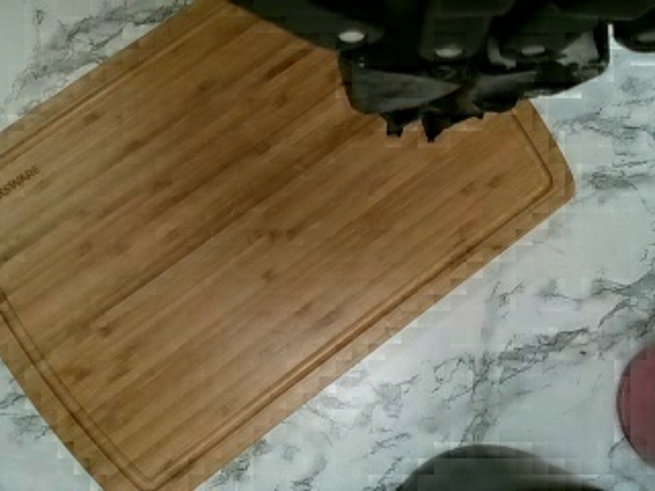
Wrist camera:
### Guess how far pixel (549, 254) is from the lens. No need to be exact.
Roughly 19 in.

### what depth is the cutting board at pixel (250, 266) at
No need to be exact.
Roughly 18 in.

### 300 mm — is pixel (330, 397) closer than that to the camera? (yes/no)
No.

